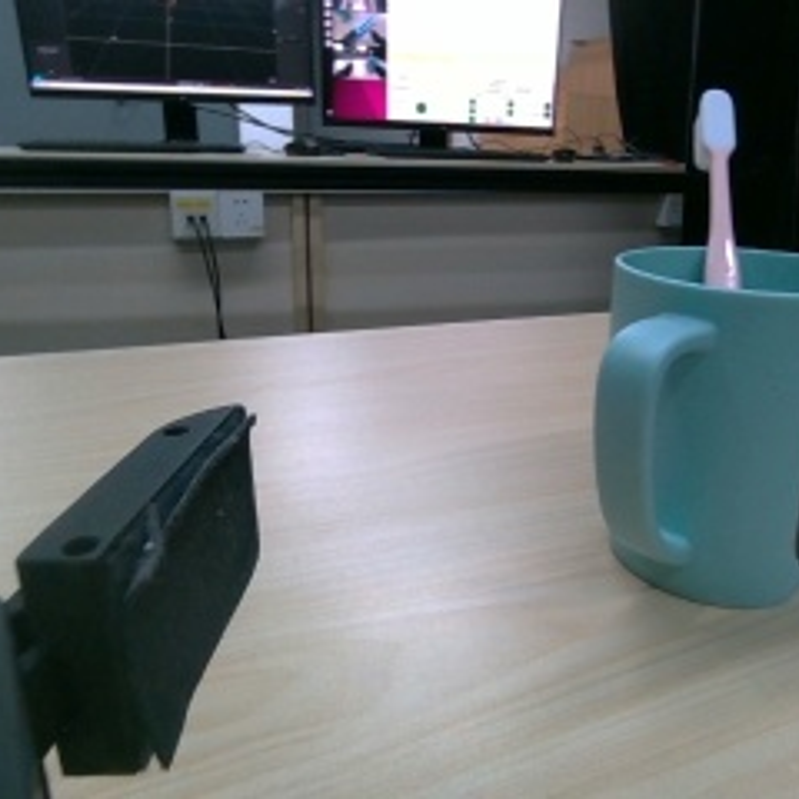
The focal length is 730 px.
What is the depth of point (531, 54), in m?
1.771
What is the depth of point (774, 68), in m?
1.350
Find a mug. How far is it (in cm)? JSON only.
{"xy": [727, 357], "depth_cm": 19.1}
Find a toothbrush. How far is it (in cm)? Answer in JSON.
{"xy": [717, 108], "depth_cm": 27.2}
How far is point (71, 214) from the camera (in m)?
1.256
